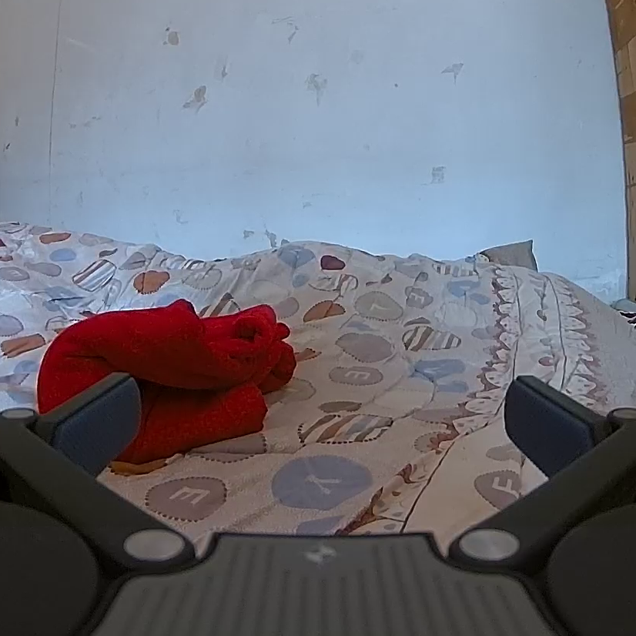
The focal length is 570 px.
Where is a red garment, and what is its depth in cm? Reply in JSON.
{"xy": [202, 376], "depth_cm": 43.4}
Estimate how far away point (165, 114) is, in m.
1.876
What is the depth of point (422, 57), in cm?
173.4
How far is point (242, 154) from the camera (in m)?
1.831
